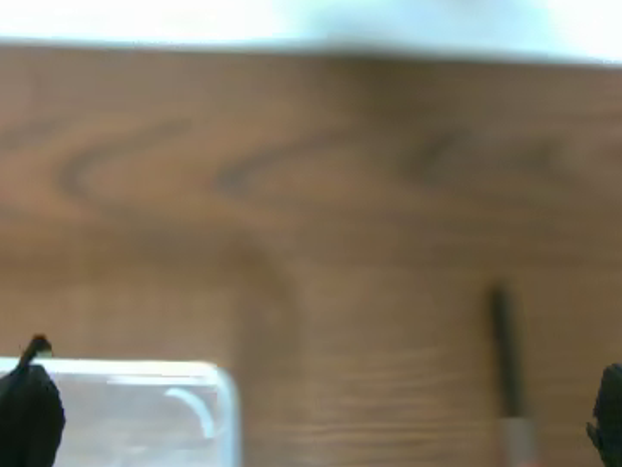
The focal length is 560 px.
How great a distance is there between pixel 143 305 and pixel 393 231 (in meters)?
0.174

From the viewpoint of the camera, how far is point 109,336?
0.364 meters

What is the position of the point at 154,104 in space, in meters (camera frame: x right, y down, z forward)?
(-0.111, -0.092, 0.395)

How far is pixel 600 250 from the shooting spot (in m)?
0.390

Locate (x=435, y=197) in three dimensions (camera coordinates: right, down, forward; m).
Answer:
(0.088, -0.026, 0.393)

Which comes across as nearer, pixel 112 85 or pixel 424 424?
pixel 424 424

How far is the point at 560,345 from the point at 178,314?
25.6cm

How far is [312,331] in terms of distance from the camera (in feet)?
1.216

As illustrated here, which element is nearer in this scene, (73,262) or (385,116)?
(73,262)

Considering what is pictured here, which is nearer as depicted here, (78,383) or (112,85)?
(78,383)

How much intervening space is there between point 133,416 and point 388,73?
29.2cm

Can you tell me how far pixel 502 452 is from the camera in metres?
0.361

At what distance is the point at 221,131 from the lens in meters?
0.394

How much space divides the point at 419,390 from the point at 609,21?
10.85 inches

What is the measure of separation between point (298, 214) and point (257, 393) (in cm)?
12.0

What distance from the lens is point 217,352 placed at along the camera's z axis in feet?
1.197

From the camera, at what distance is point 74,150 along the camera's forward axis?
0.386 metres

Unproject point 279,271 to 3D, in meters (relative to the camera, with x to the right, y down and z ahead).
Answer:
(-0.020, 0.025, 0.377)

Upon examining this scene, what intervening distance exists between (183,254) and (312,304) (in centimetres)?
9.2

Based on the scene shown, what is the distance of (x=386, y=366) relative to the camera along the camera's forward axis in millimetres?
368

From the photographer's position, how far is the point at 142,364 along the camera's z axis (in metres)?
0.361
